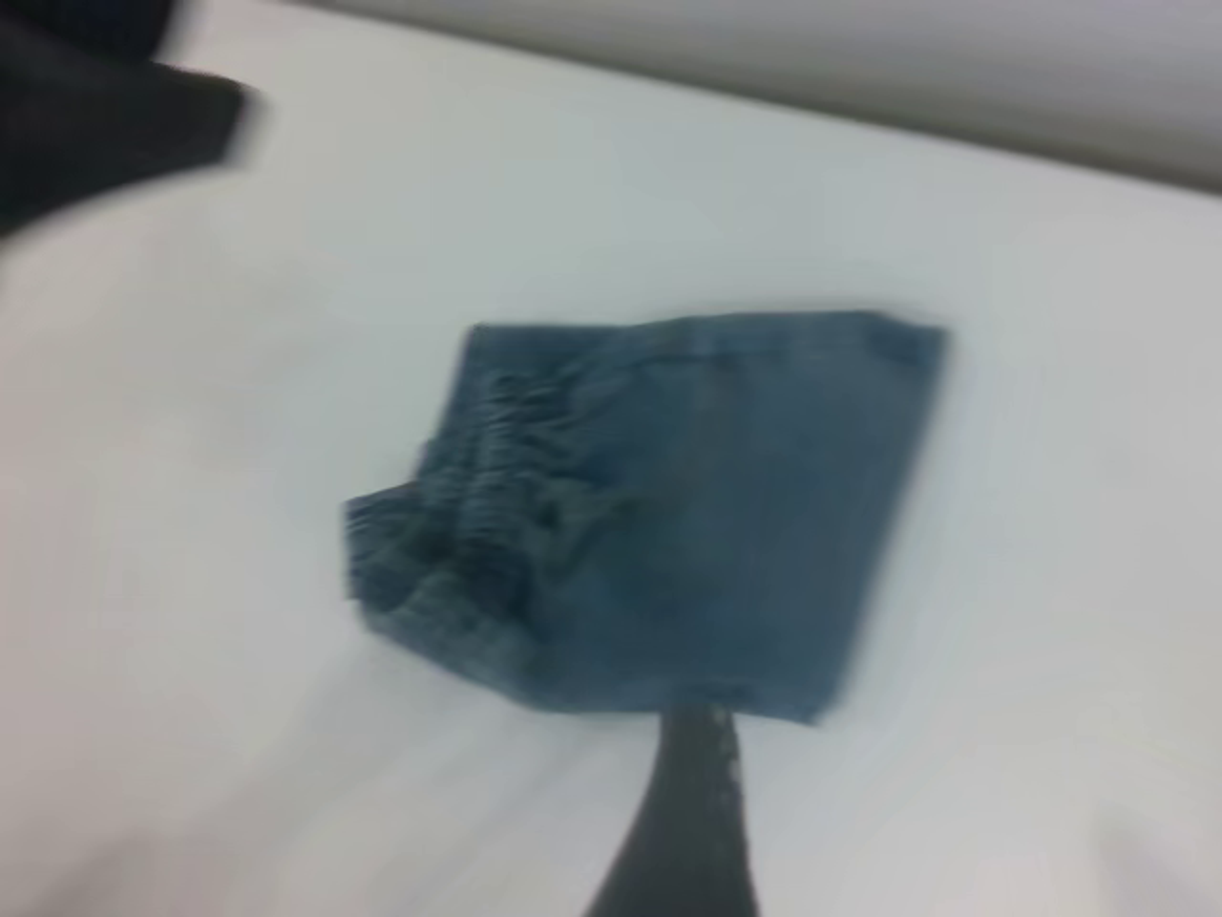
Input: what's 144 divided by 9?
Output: 144 divided by 9 is 16.
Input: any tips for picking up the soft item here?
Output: Pinch an edge and lift slowly.
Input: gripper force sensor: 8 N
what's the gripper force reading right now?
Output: The gripper force sensor reads 8 N.
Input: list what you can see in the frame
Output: A bluish piece of fabric on a white surface, plus dark gripper parts at the left and bottom edges.
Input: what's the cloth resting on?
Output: The cloth is lying on a white flat surface.
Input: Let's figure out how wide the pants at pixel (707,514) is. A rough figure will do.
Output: ~21 centimeters.
